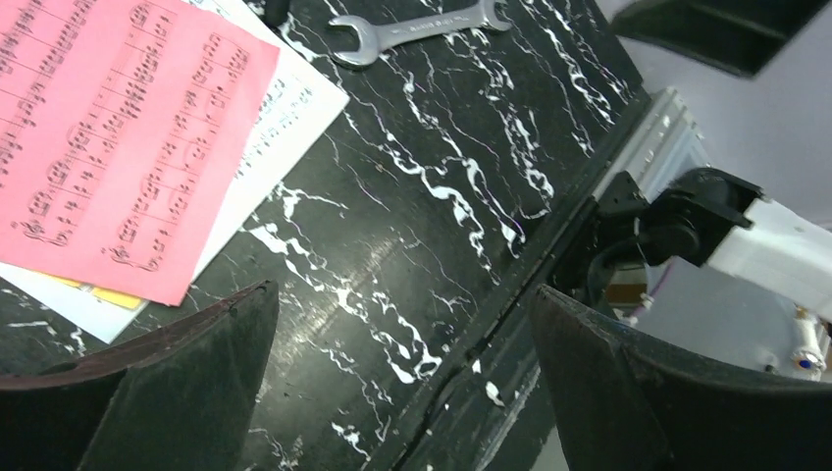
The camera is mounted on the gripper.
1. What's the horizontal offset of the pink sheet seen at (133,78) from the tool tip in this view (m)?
0.187 m left, roughly.
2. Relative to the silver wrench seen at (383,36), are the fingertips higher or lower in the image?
In the image, the fingertips appear lower than the silver wrench seen at (383,36).
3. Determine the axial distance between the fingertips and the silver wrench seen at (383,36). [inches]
12.2 in ahead.
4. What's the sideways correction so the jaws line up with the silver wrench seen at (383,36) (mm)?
Just about 21 mm left.
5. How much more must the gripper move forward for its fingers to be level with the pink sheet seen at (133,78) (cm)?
Close to 18.9 cm.
